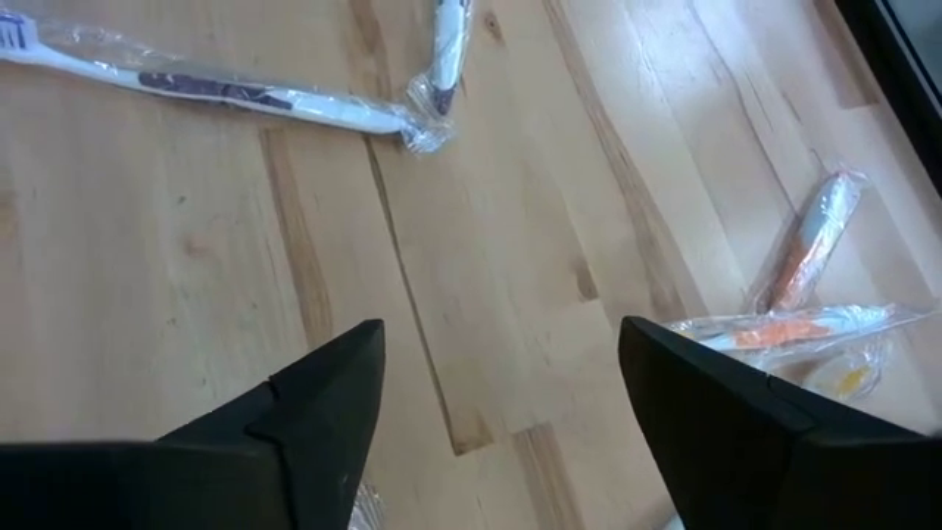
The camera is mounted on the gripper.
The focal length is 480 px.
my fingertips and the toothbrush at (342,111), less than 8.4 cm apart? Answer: No
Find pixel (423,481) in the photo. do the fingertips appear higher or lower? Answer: Higher
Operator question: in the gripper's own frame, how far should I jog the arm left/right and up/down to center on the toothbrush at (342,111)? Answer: 6.6 cm to the left and 4.3 cm up
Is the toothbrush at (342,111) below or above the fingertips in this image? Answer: Above
